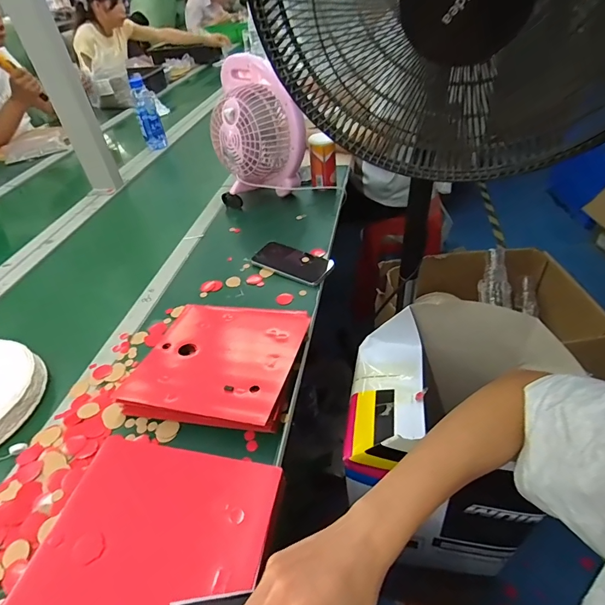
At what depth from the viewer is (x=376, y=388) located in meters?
0.613

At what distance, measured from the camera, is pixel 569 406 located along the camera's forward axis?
31.6 cm

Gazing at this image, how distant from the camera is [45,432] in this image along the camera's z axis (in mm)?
533

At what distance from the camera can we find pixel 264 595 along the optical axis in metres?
0.275

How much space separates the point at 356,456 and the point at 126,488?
28.1 cm

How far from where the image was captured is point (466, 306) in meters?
0.572

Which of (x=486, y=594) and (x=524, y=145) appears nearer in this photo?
(x=524, y=145)

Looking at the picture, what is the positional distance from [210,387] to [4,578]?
0.937 feet

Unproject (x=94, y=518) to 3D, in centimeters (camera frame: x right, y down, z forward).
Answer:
(-21.5, 22.5, 40.4)

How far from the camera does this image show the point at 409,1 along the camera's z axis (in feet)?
1.128

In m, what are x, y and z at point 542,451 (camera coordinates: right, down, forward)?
(0.209, 0.129, 0.337)

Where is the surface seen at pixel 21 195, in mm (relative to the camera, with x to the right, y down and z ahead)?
(-1105, -423, 1530)

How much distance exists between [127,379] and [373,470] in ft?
1.248

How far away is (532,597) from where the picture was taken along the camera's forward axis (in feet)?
2.955

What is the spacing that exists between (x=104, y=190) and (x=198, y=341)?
28.80 inches

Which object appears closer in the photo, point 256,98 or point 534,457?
point 534,457

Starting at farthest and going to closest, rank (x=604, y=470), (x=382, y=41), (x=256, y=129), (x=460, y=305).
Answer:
(x=256, y=129)
(x=460, y=305)
(x=382, y=41)
(x=604, y=470)

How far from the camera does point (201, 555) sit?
1.239 ft

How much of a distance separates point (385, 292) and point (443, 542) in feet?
2.170

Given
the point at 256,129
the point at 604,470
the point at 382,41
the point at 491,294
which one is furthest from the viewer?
the point at 491,294

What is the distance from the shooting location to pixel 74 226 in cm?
97.3

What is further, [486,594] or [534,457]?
[486,594]

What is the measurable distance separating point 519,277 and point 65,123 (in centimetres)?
132.2
